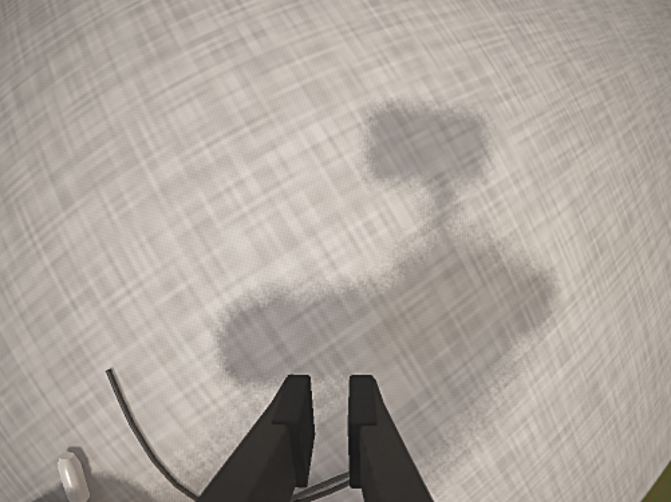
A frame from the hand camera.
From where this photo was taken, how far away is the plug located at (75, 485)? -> roughly 131 millimetres
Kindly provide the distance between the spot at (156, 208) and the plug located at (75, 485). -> roughly 145 millimetres
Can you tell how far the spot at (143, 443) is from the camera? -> roughly 150 millimetres
